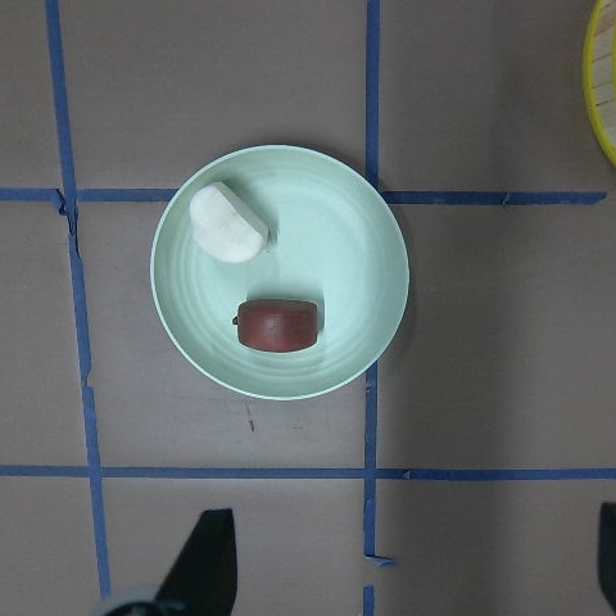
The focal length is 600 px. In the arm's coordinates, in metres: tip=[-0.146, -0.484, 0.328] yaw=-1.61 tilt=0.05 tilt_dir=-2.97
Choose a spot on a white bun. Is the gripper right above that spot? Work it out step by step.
White bun: at (229, 222)
Going straight down, the gripper lands at: (380, 315)
Offset right in the image ≈ -0.114 m
Offset up in the image ≈ 0.078 m
Image right, in the arm's axes = (cos(yaw), sin(yaw)) = (cos(-1.61), sin(-1.61)) = (-0.039, -0.999)
Image up, in the arm's axes = (-sin(yaw), cos(yaw)) = (0.999, -0.039)
Move = offset right × image right + offset up × image up = -0.114 × (-0.039, -0.999) + 0.078 × (0.999, -0.039) = (0.082, 0.111) m
Goal = tip + move = (-0.146, -0.484) + (0.082, 0.111) = (-0.064, -0.373) m
Length of the move = √(0.082² + 0.111²) = 0.138 m
Lined up (within 0.02 m)? 0.138 ≥ 0.02, so no
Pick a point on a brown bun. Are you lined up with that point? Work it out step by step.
Brown bun: at (277, 326)
Going straight down, the gripper lands at: (380, 315)
Offset right in the image ≈ -0.080 m
Offset up in the image ≈ -0.002 m
Image right, in the arm's axes = (cos(yaw), sin(yaw)) = (cos(-1.61), sin(-1.61)) = (-0.039, -0.999)
Image up, in the arm's axes = (-sin(yaw), cos(yaw)) = (0.999, -0.039)
Move = offset right × image right + offset up × image up = -0.080 × (-0.039, -0.999) + (-0.002) × (0.999, -0.039) = (0.001, 0.080) m
Goal = tip + move = (-0.146, -0.484) + (0.001, 0.080) = (-0.145, -0.404) m
Length of the move = √(0.001² + 0.080²) = 0.080 m
Lined up (within 0.02 m)? 0.080 ≥ 0.02, so no
